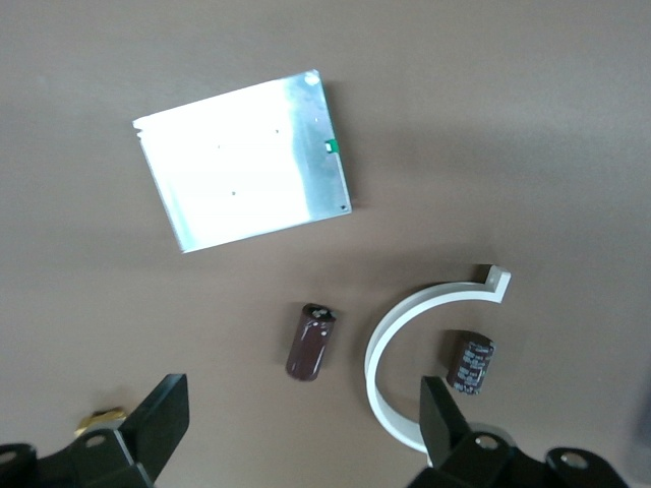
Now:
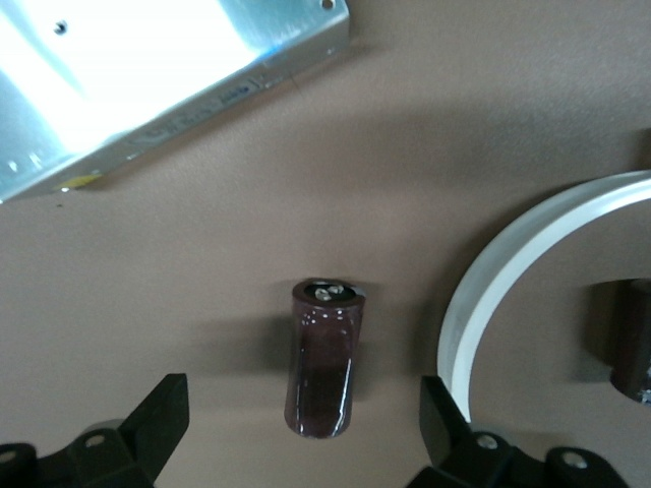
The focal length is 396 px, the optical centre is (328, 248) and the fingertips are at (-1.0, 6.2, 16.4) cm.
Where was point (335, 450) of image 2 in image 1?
[307, 390]
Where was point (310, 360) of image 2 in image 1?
[304, 344]
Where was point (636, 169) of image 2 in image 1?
[471, 281]
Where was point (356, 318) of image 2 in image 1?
[330, 328]
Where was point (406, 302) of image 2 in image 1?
[355, 323]
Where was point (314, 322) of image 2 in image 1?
[309, 326]
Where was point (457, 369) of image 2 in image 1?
[371, 360]
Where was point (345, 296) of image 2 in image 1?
[326, 316]
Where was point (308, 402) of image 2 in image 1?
[299, 363]
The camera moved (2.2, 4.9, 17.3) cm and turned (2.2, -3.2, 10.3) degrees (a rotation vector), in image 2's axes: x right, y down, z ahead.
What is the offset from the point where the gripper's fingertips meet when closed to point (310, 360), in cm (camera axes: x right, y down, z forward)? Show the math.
Match in image 1: (304, 344)
Lens distortion: small
With the camera's turn undone = (304, 344) rotated by (-2.2, 3.2, -10.3) degrees = (345, 361)
Disparity in x = 345 - 310 = 35 px
Pixels from centre = 345 - 328 = 17 px
Depth = (focal length × move right - pixels from centre × move ahead) / disparity = (396 × 2.2 - 17 × 17.3) / 35 = (871.2 - 294.1) / 35 = 577.1 / 35 = 16.5 cm
Right of the camera = (x - centre x) × depth / focal length = (310 - 328) × 16.5 / 396 = -0.8 cm
Down from the camera = (y - centre y) × depth / focal length = (360 - 248) × 16.5 / 396 = 4.7 cm
From the fingertips = (right, down, depth) - fingertips = (-0.8, 4.7, 16.5) - (-1.0, 6.2, 16.4) = (0.2, -1.5, 0.1) cm
Is that point where the fingertips would close? maybe
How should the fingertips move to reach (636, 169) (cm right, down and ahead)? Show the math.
Match in image 1: (471, 281)
Lens distortion: small
With the camera's turn undone = (471, 281) rotated by (-2.2, 3.2, -10.3) degrees = (502, 268)
Disparity in x = 502 - 636 = -134 px
Pixels from centre = 502 - 328 = 174 px
Depth = (focal length × move right - pixels from centre × move ahead) / disparity = (396 × 2.2 - 174 × 17.3) / (-134) = (871.2 - 3010.2) / (-134) = -2139 / (-134) = 16.0 cm
Right of the camera ≈ 12.6 cm
Down from the camera ≈ -3.2 cm
From the fingertips = (right, down, depth) - fingertips = (12.6, -3.2, 16.0) - (-1.0, 6.2, 16.4) = (13.6, -9.4, -0.4) cm
Is that point where the fingertips would close? no
